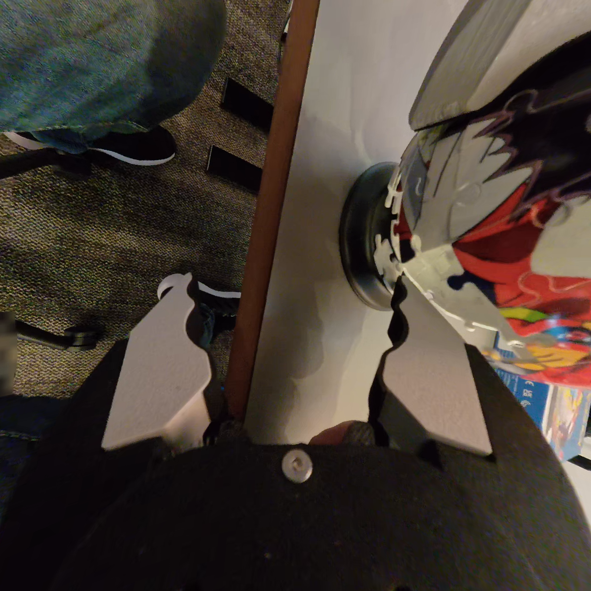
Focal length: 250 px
### More than 50 millimeters between the camera and the white table at (319, 335)?
yep

### More than 200 millimeters between the camera and the black round stand at (361, 236)?
nope

### More than 100 millimeters between the camera and the ball at (511, 239)?
nope

### More than 63 millimeters between the camera and the spot at pixel (344, 408)?
yep

